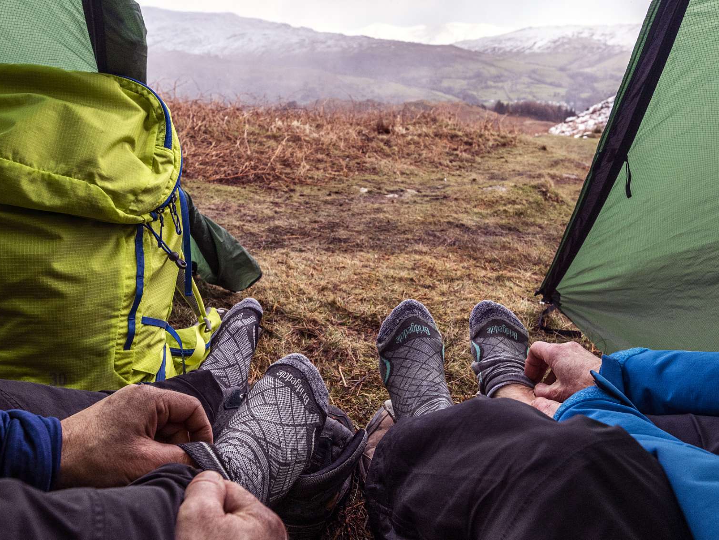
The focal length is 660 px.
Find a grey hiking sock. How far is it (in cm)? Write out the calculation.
Pixel: (274, 429)
Edges: (246, 487), (308, 359)
Apparent size = √((308 − 246)² + (487 − 359)²) = 142 px
Real size ≈ 19.5 cm
Depth = focal length × real size ÷ apparent size = 660 × 19.5 ÷ 142 = 90.6 cm
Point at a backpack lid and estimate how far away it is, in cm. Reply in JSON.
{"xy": [52, 142], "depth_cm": 94.5}
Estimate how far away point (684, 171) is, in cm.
116.0
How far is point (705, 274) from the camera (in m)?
1.145
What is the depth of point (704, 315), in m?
1.155
